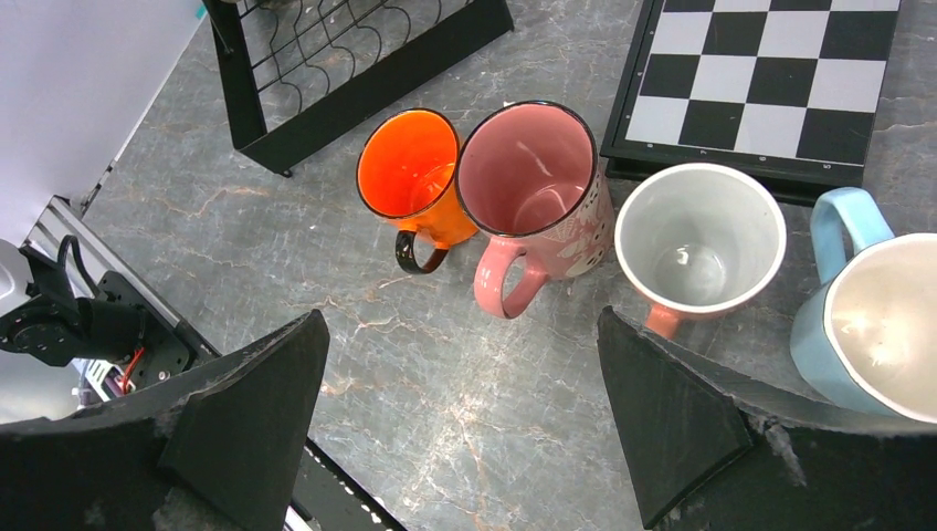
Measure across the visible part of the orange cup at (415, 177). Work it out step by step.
Physical size ≈ 11.2 cm
Opposite edges: (384, 122), (454, 245)
Apparent size = √((454 - 384)² + (245 - 122)²) = 142 px
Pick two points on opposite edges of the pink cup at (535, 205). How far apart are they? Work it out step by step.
Physical size ≈ 12.3 cm
Opposite edges: (517, 103), (548, 279)
Apparent size = √((548 - 517)² + (279 - 103)²) = 179 px
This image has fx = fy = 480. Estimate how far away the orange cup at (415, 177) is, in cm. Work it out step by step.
Distance = focal length · physical size / apparent size = 480 · 11.2 / 142 = 37.9 cm
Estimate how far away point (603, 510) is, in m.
0.324
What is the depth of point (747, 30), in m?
0.332
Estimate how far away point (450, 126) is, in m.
0.346
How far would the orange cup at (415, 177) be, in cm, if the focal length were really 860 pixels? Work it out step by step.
Distance = focal length · physical size / apparent size = 860 · 11.2 / 142 = 67.8 cm
